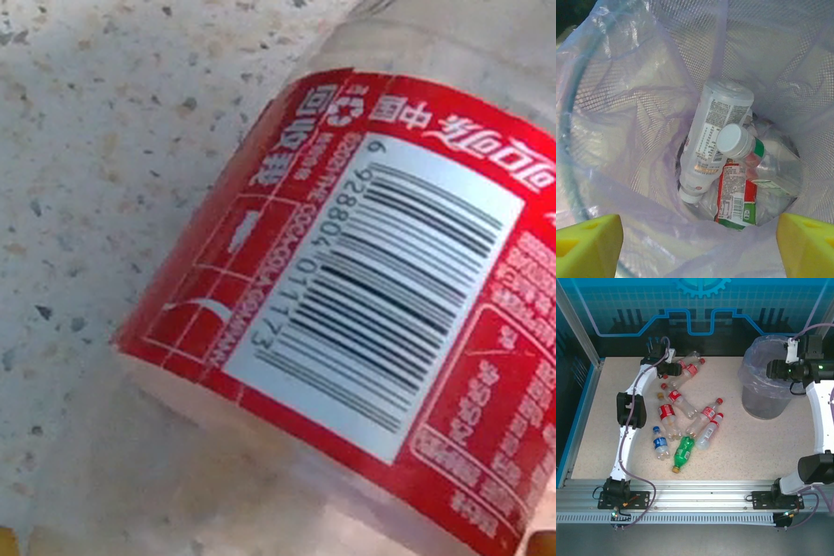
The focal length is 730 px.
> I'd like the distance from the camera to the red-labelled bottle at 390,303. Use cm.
about 8.4 centimeters
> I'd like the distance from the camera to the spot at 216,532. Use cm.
about 12.7 centimeters
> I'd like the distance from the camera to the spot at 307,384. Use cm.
about 8.2 centimeters
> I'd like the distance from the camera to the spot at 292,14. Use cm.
about 15.8 centimeters
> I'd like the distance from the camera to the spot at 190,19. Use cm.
about 15.3 centimeters
